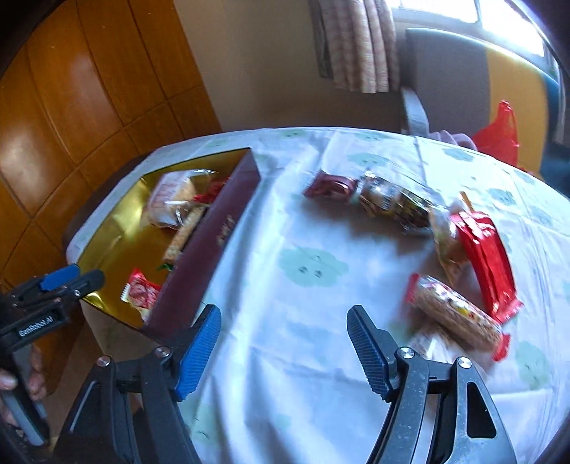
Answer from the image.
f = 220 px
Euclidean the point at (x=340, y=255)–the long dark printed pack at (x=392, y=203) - 8.1 centimeters
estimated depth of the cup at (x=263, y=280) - no cup visible
